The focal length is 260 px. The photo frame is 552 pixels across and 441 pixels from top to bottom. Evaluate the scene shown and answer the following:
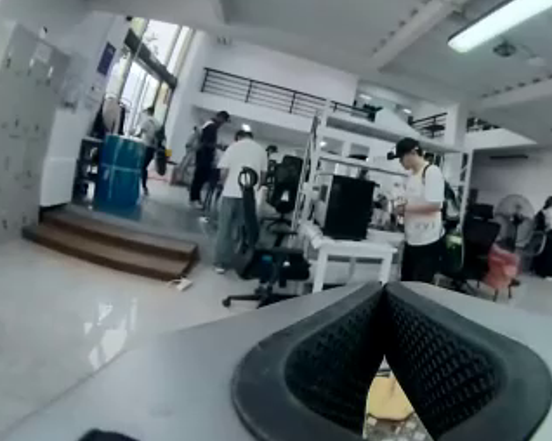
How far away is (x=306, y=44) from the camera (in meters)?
2.695

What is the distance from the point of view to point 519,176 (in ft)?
13.363

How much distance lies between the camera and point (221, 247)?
2.903 metres

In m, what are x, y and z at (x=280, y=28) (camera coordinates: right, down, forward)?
(-0.098, -2.203, 2.637)

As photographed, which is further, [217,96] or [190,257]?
[217,96]

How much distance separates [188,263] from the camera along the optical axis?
276.0cm

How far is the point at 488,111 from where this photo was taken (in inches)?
110.94

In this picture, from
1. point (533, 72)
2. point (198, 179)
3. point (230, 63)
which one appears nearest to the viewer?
point (533, 72)

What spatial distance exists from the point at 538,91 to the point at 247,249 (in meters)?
3.634

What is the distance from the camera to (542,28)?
1.036 meters

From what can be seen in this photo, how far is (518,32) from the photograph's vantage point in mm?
1234

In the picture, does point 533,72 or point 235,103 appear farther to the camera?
point 235,103

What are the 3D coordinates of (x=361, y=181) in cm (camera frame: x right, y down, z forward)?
(61.5, -27.5, 184.3)

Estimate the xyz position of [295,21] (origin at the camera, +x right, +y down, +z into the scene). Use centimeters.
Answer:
(7.2, -214.8, 241.3)

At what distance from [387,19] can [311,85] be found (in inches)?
164.50

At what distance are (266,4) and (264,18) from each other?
11.21 inches

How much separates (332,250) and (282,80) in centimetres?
536.7

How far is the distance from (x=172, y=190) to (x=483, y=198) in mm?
6929

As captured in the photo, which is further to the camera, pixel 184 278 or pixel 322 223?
pixel 184 278

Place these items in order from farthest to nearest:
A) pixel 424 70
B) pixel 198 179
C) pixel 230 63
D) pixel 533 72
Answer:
pixel 230 63
pixel 198 179
pixel 424 70
pixel 533 72

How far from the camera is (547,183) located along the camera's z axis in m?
3.519

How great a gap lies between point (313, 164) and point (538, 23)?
8.171 feet

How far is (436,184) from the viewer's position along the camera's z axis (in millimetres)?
1704
